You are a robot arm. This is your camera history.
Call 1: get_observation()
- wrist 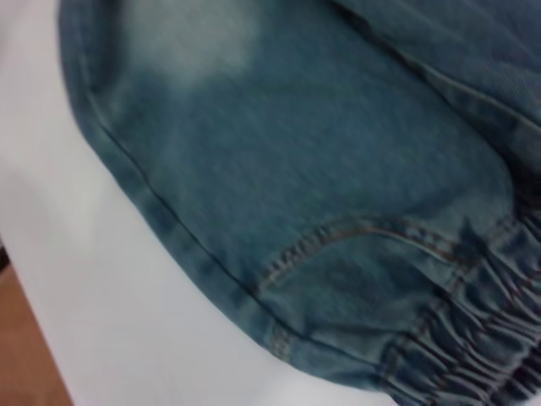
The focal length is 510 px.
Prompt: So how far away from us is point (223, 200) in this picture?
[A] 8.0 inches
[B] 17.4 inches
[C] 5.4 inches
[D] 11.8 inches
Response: D

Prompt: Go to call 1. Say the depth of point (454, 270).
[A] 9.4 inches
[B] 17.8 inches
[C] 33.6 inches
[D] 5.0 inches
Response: A

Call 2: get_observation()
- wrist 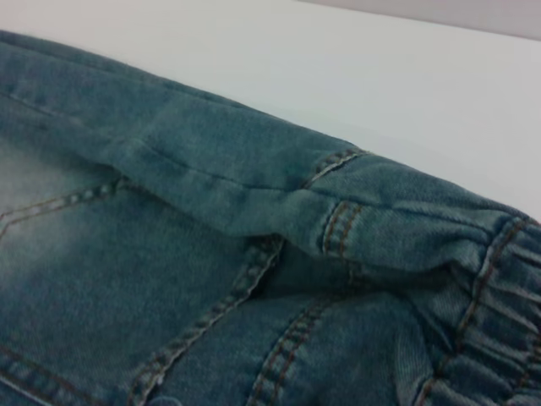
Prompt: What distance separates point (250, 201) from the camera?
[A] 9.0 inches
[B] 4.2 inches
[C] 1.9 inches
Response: A

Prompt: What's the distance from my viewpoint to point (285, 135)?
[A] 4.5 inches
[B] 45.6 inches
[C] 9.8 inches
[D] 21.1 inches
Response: C

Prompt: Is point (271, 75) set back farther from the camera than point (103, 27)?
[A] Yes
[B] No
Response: B

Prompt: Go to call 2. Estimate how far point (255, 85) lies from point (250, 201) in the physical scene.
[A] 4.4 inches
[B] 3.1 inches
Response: A

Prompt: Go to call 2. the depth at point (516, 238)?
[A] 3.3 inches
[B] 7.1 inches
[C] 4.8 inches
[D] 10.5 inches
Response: B

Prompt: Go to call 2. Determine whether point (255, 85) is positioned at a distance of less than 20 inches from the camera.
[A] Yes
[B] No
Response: A

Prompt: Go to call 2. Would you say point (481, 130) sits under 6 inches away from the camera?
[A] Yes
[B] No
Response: B

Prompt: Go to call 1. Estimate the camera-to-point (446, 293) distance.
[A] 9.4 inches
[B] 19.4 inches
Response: A

